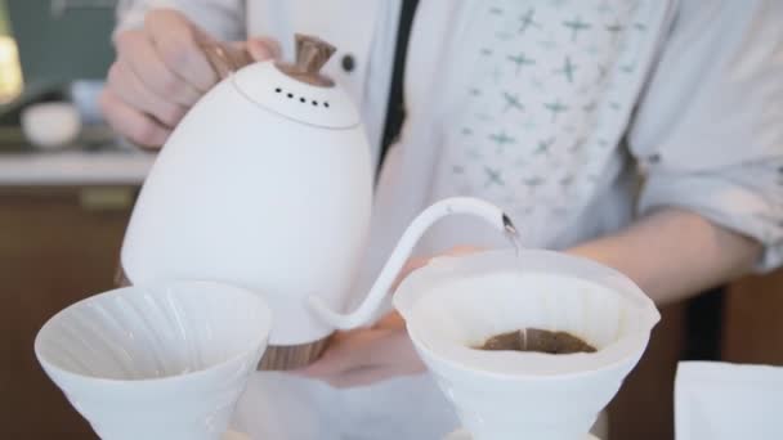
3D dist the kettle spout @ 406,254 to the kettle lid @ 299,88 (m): 0.137
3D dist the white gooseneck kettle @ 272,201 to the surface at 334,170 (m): 0.047
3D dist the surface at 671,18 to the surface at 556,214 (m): 0.194
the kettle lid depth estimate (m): 0.769
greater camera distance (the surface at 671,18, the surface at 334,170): surface at 671,18
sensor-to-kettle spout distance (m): 0.709
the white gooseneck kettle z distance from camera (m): 0.744
